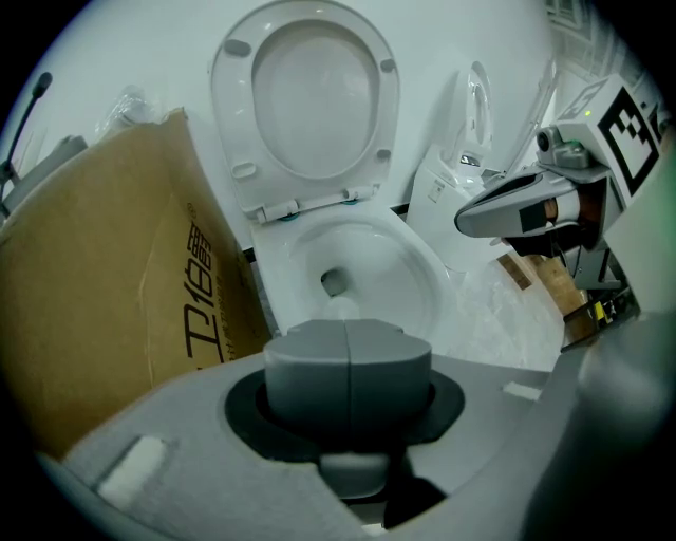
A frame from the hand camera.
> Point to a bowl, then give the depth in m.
<417, 268>, 0.350 m
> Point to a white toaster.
I don't see any white toaster in this image.
